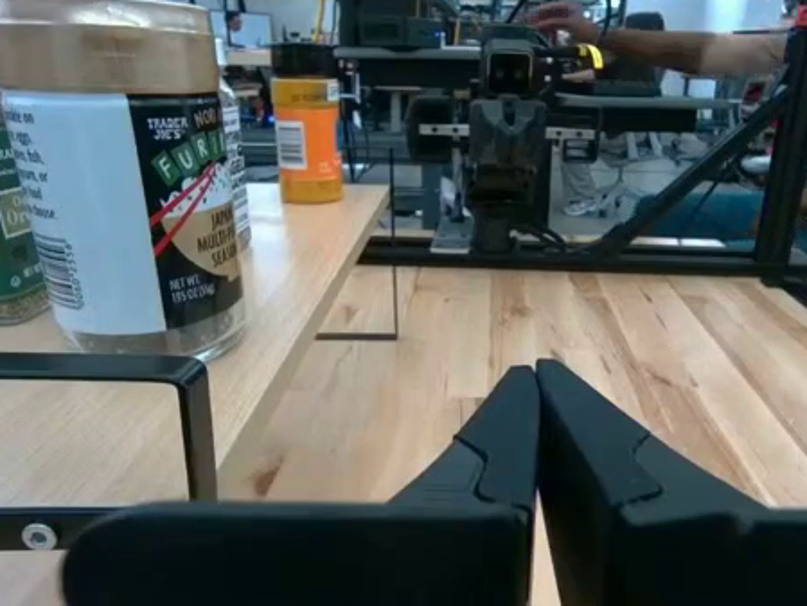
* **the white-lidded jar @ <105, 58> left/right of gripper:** left
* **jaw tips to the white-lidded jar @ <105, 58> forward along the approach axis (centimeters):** 8
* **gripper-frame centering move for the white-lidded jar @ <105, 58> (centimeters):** left 12, then up 6
